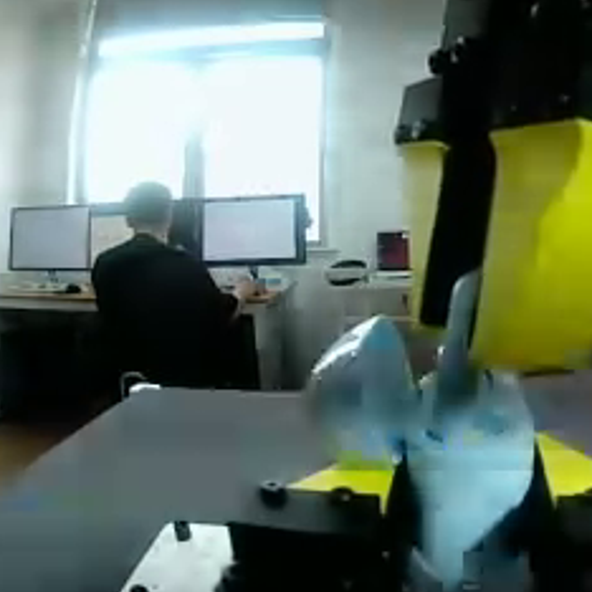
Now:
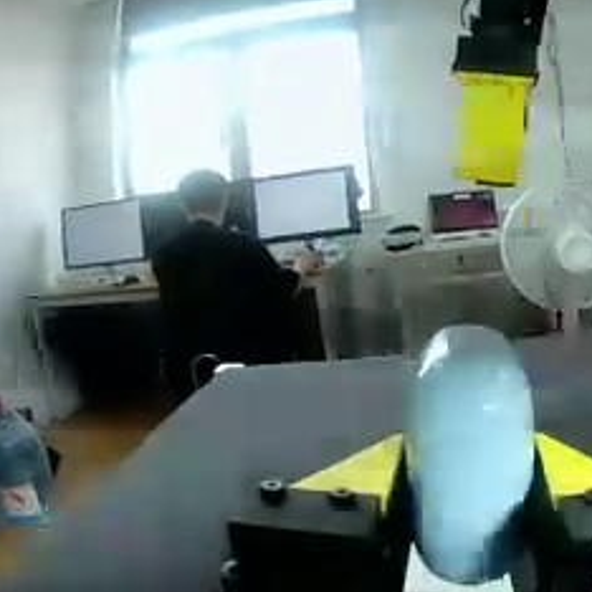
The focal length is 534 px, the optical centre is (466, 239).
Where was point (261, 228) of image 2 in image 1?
[206, 250]
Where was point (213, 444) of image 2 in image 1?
[114, 465]
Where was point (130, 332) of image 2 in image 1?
[64, 343]
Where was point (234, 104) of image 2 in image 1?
[194, 121]
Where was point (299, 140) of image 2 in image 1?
[254, 164]
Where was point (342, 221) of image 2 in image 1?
[288, 250]
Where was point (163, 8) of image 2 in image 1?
[136, 15]
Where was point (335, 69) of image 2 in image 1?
[297, 95]
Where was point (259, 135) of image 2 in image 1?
[215, 155]
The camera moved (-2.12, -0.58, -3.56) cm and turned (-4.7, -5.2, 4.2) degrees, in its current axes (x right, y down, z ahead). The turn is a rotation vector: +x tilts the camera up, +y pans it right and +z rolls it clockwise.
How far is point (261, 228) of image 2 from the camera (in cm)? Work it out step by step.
Same point in image 1: (206, 250)
Lens distortion: too large to triangulate
Depth by eye ≈ 236.3 cm
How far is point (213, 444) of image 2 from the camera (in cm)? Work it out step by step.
Same point in image 1: (114, 465)
Lens distortion: too large to triangulate
Depth by eye ≈ 45.3 cm
